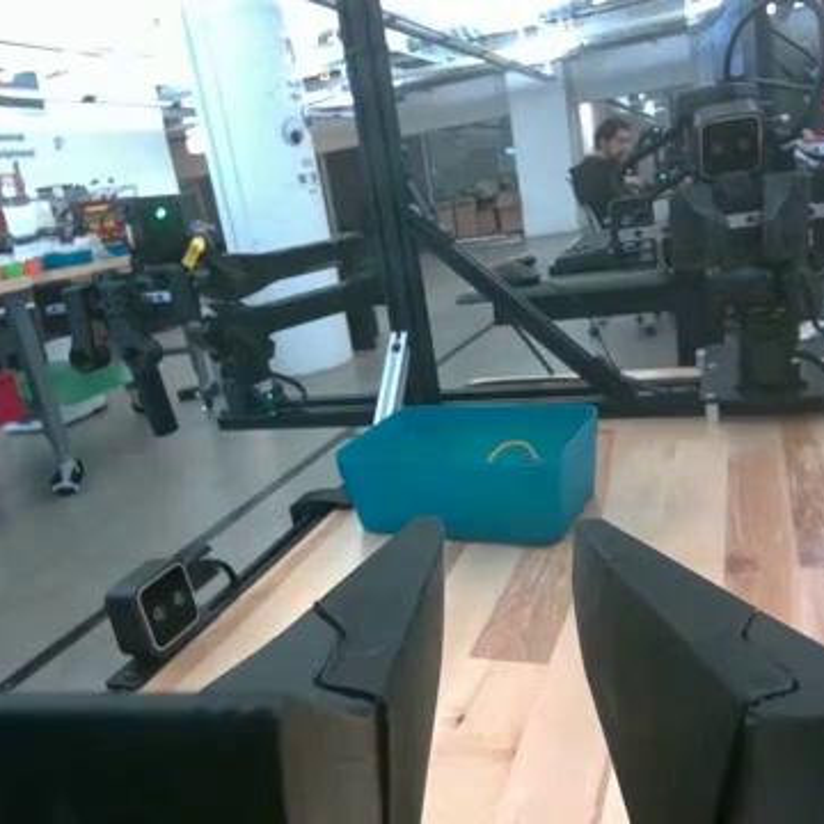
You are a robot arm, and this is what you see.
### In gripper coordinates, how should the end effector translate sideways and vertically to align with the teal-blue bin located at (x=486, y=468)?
The in-plane displacement from the gripper axis to the teal-blue bin located at (x=486, y=468) amounts to 0.7 inches to the right and 6.3 inches down.

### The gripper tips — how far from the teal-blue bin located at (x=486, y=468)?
Measured at the fingertips, my distance to the teal-blue bin located at (x=486, y=468) is 16.1 inches.

